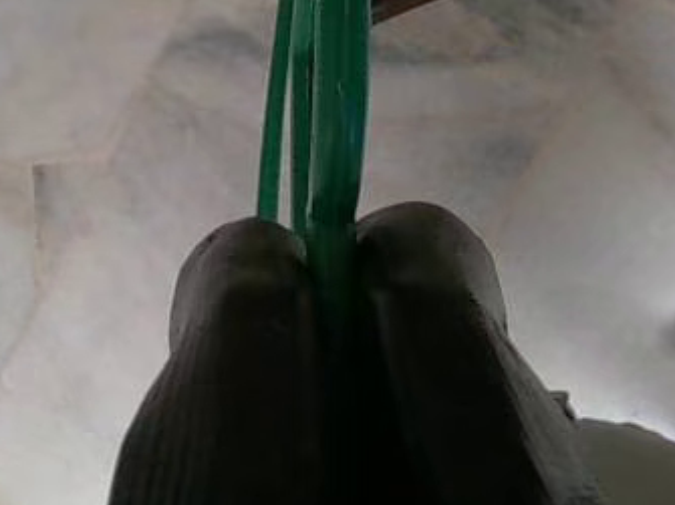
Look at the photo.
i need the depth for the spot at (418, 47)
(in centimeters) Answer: It's about 66.4 cm away.
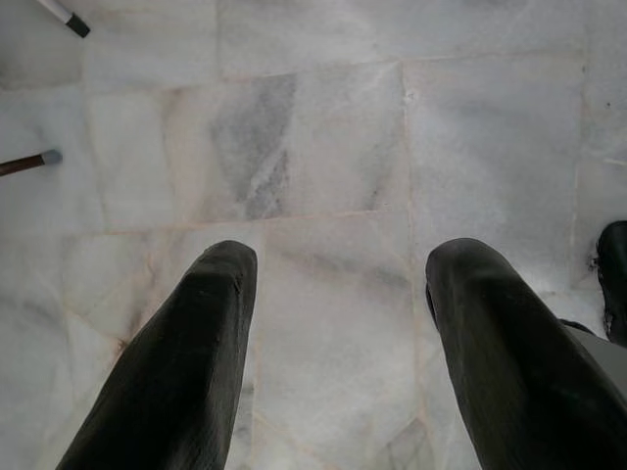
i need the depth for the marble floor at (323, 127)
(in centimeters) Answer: It's about 67.5 cm away.
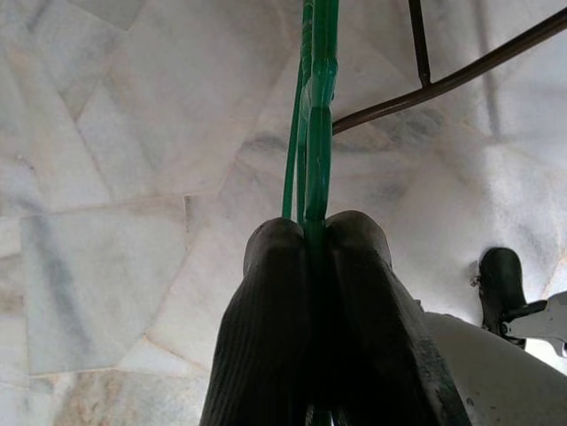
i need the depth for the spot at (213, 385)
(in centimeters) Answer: It's about 6.5 cm away.
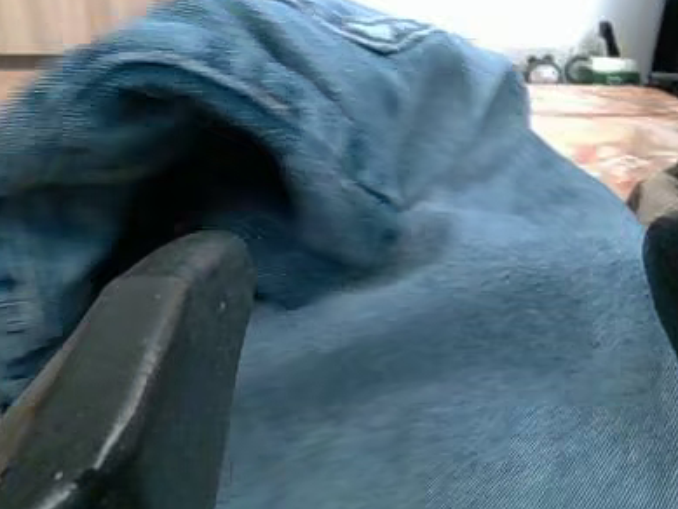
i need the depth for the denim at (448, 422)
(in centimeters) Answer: It's about 14.9 cm away.
